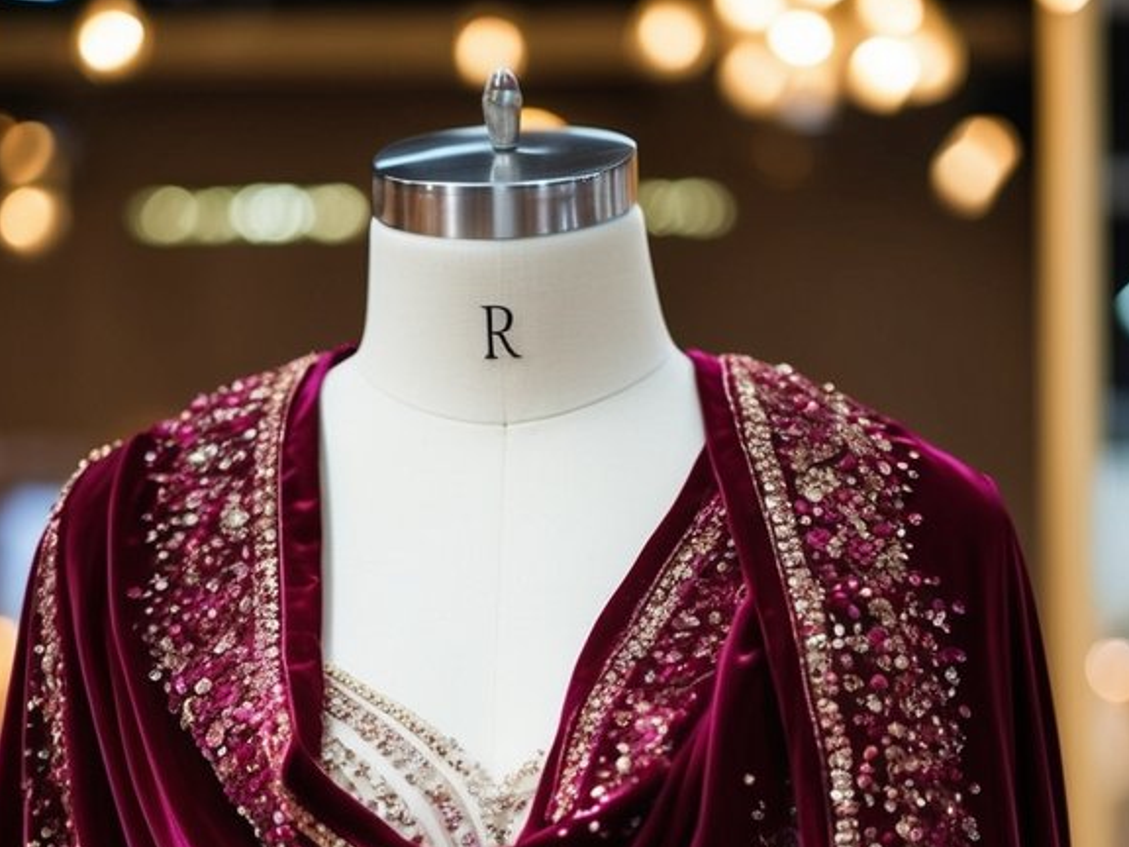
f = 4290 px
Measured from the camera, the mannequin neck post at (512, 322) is 154.6 cm away.
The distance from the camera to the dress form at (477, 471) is 153.9 cm.
